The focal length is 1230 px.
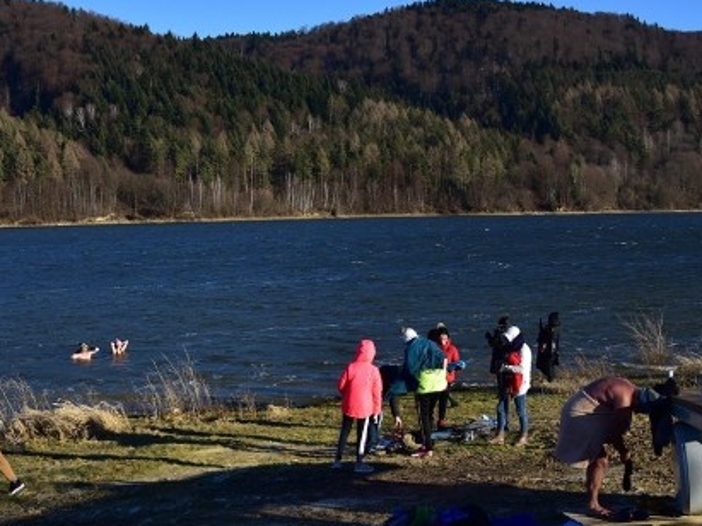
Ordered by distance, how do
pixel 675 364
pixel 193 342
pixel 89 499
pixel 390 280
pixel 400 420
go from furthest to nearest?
pixel 390 280
pixel 193 342
pixel 675 364
pixel 400 420
pixel 89 499

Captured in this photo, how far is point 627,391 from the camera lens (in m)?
10.2

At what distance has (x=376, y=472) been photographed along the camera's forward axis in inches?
531

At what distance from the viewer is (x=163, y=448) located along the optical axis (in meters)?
16.6

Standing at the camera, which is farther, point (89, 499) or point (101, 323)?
point (101, 323)

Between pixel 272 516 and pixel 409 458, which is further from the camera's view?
pixel 409 458

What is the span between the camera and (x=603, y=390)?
10.2 meters

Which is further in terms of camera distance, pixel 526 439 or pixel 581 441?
pixel 526 439

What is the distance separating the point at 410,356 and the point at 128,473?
3736mm

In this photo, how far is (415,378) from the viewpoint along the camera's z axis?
47.8 feet

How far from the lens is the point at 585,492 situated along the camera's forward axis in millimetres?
11637

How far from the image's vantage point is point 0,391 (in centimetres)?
2547

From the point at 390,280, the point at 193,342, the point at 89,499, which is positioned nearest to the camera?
the point at 89,499

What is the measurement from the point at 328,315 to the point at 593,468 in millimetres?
31623

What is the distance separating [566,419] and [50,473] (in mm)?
7434

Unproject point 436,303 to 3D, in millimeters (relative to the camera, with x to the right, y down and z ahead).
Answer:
(3158, 1514, 46197)

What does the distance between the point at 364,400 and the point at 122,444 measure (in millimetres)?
4982

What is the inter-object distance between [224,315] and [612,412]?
33613 mm

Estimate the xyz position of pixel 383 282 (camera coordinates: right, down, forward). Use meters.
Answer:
(1.48, 0.93, 57.20)

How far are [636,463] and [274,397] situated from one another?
11.4 meters

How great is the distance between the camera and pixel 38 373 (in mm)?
29765

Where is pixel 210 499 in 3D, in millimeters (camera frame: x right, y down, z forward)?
(-1466, 2480, 12722)

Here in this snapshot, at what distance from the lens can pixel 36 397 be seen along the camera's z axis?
24782 millimetres
